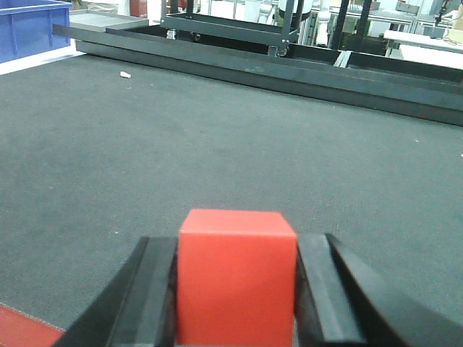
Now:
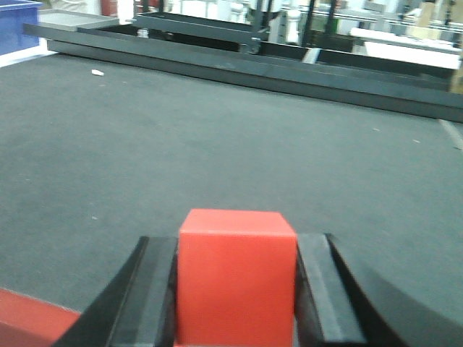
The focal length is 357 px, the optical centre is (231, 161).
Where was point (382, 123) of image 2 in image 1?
[422, 134]
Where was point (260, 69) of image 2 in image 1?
[291, 74]
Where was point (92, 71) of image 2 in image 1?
[120, 73]
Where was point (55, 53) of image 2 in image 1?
[83, 53]
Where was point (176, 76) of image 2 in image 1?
[203, 79]
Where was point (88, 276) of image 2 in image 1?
hidden
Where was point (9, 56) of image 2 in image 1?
[39, 56]
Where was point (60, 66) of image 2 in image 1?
[88, 68]
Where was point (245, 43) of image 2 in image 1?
[274, 45]
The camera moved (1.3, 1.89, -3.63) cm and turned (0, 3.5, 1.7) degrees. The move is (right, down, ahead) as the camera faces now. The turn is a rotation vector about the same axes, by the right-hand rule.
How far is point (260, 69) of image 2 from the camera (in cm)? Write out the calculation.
Same point in image 1: (291, 74)
Lens distortion: small
Corrected for the turn = (291, 74) rotated by (0, -3.5, -1.7) degrees = (266, 73)
Shift in x = 266 − 260 = 6 px, too small to triangulate
Depth ≈ 106.3 cm
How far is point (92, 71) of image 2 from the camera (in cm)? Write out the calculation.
Same point in image 1: (120, 73)
Lens distortion: small
Corrected for the turn = (120, 73) rotated by (0, -3.5, -1.7) degrees = (93, 75)
Shift in y = 75 − 71 = 4 px, too small to triangulate
Depth ≈ 108.5 cm
